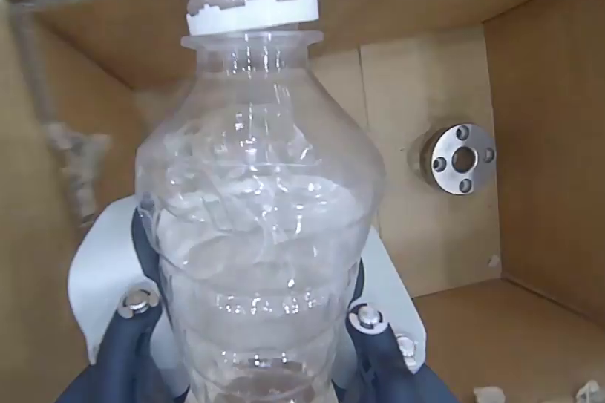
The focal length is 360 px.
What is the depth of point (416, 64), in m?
0.27
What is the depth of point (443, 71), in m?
0.28
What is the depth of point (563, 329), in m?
0.22
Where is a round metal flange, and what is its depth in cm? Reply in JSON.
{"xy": [458, 157], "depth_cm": 26.5}
